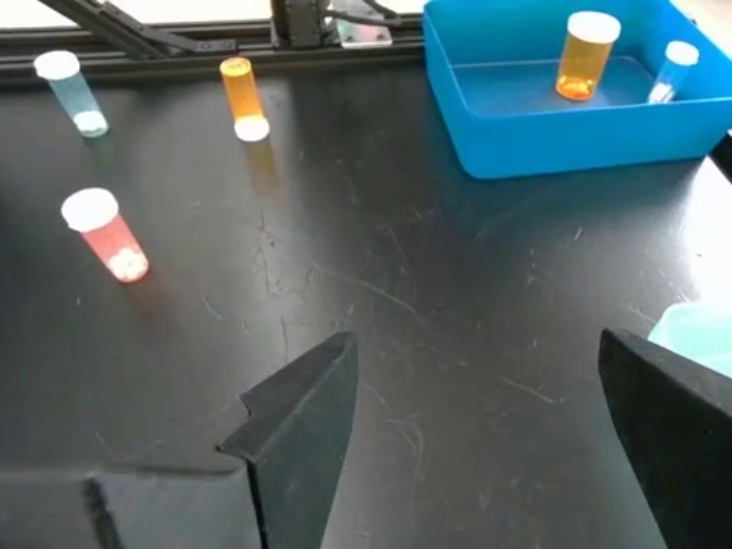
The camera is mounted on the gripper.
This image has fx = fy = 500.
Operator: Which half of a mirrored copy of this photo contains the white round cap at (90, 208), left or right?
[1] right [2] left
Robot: 1
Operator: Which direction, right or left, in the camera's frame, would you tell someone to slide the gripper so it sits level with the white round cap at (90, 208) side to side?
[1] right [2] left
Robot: 2
